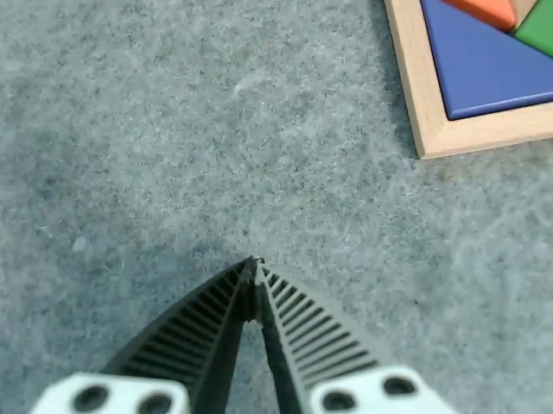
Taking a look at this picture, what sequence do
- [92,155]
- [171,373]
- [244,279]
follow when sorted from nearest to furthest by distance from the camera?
[171,373], [244,279], [92,155]

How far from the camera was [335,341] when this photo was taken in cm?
8.6

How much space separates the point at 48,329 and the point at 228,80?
11.9 cm

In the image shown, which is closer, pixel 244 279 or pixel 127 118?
pixel 244 279

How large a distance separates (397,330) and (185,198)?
9.0cm

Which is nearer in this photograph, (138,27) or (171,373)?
(171,373)

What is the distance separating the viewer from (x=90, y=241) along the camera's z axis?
0.153 meters

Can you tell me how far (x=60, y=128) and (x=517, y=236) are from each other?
17.8 cm

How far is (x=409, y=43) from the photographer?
0.449ft

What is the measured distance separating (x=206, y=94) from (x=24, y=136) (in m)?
0.081

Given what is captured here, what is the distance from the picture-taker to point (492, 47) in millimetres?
132

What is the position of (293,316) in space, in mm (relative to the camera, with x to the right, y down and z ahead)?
(4, 27, 96)

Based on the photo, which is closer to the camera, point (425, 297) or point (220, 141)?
point (425, 297)

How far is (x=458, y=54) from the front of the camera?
0.134 metres

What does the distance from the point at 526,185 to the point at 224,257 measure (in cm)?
10.7

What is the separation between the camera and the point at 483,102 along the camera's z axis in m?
0.130

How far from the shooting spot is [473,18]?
0.135 m

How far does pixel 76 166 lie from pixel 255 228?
0.258 feet

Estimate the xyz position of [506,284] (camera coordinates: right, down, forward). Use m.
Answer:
(0.075, 0.025, 0.127)

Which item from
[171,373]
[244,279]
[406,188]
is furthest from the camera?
[406,188]

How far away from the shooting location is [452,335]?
127 millimetres

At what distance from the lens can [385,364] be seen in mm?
79

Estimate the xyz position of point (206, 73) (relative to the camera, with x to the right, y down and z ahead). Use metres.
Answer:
(-0.028, -0.053, 0.156)
